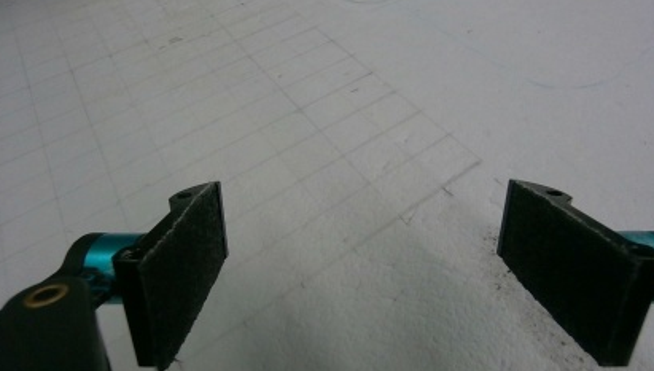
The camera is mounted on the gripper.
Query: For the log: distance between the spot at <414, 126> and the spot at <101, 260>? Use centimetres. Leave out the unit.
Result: 14.1
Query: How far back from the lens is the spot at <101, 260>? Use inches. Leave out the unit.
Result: 2.7
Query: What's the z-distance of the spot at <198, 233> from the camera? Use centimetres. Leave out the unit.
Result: 8.3
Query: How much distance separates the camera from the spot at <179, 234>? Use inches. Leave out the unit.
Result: 2.9
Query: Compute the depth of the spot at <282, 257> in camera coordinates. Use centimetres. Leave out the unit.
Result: 13.4
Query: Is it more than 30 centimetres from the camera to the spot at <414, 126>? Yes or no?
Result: no
